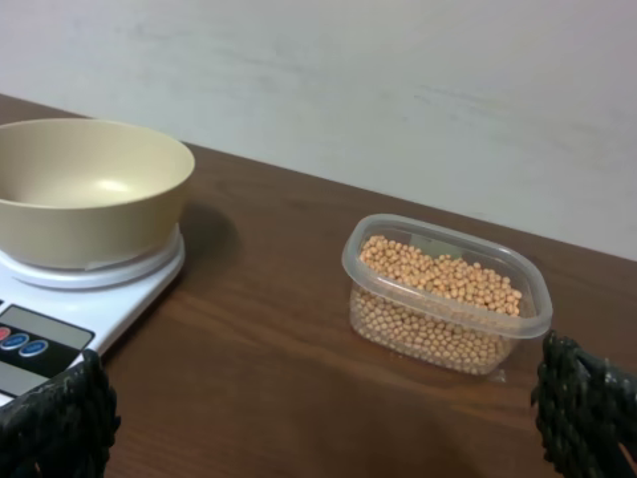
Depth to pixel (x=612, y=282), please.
Approx. 53 centimeters.
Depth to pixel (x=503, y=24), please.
Approx. 50 centimeters.
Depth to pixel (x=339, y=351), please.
Approx. 34 centimeters.
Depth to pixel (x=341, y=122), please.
Approx. 59 centimeters.
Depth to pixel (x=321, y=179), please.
Approx. 62 centimeters.
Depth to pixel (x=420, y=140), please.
Approx. 58 centimeters.
